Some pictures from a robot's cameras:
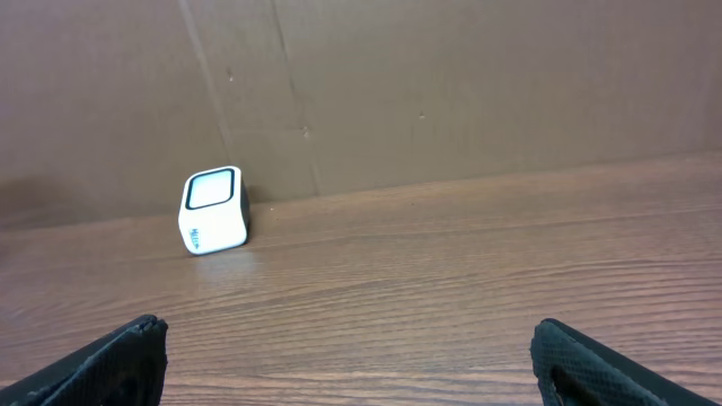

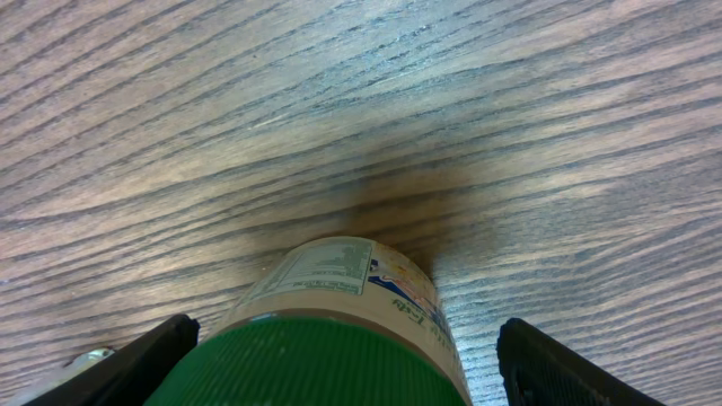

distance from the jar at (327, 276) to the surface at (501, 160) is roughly 7 cm
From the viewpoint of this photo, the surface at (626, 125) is 11 cm away.
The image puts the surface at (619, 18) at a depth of 11 cm.
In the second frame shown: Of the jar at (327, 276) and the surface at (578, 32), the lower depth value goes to the jar at (327, 276).
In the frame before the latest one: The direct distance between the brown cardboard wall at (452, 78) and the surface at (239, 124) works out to 35 cm.
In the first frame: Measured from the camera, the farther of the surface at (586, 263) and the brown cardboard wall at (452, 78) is the brown cardboard wall at (452, 78).
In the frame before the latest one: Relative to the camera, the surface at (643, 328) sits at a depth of 29 cm.
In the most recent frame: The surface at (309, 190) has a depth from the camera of 13 cm.
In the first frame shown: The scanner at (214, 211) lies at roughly 52 cm from the camera.
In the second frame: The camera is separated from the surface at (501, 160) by 12 cm.
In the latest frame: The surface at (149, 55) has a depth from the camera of 12 cm.
